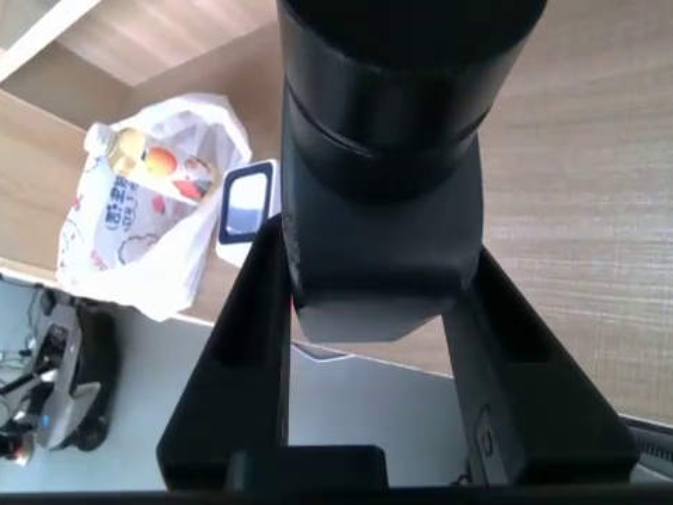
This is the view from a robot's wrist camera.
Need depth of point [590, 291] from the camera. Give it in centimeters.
31.6 cm
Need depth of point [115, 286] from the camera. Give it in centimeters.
57.4 cm
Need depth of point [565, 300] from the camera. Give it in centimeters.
32.4 cm
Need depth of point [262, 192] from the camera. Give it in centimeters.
48.7 cm
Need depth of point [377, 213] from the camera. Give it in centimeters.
8.5 cm
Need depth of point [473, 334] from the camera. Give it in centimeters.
9.3 cm
